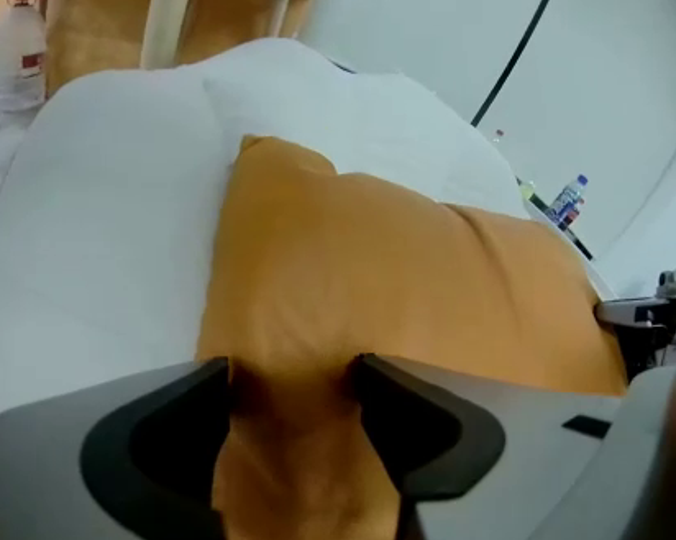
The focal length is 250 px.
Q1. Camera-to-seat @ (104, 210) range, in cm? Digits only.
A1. 9.6

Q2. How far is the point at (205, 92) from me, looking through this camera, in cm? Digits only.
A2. 17.0

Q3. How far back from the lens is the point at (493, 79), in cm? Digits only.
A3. 90.0

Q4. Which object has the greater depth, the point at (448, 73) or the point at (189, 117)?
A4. point at (448, 73)

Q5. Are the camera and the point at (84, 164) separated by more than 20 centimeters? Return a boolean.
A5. false

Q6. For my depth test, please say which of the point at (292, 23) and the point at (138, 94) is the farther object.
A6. point at (292, 23)

